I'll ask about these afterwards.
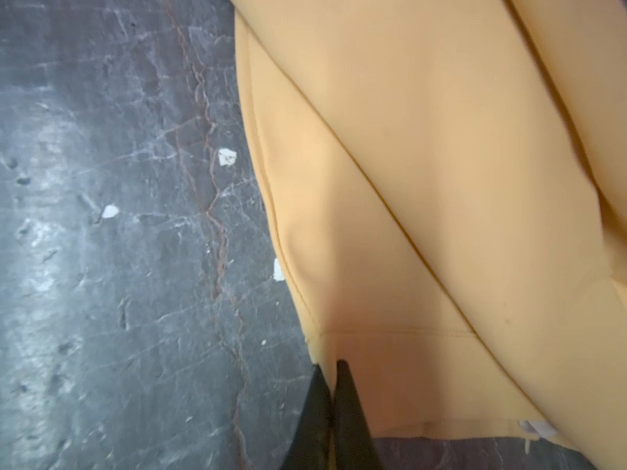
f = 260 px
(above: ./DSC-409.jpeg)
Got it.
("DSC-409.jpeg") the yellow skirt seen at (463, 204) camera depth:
0.119 meters
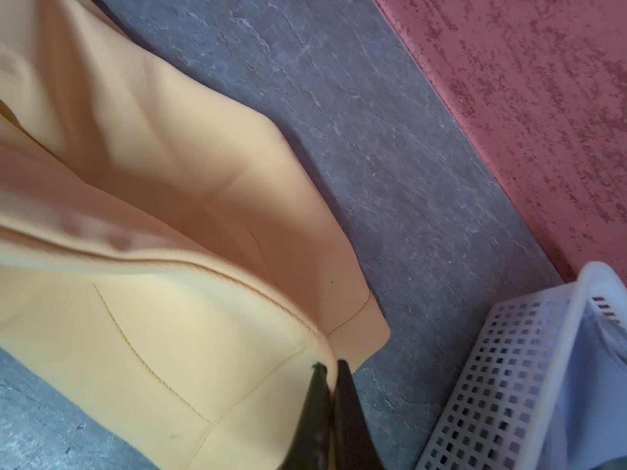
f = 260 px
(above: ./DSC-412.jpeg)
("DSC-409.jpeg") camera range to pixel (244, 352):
0.106 meters
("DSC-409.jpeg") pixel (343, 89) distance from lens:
0.110 meters
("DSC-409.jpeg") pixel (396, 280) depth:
0.122 meters
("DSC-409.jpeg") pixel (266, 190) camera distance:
0.110 meters
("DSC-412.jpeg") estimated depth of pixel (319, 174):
0.255 meters
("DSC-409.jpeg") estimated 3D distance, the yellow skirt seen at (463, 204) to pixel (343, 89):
0.073 meters
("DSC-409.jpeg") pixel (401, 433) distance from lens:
0.122 meters
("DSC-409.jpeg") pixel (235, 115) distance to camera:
0.111 meters
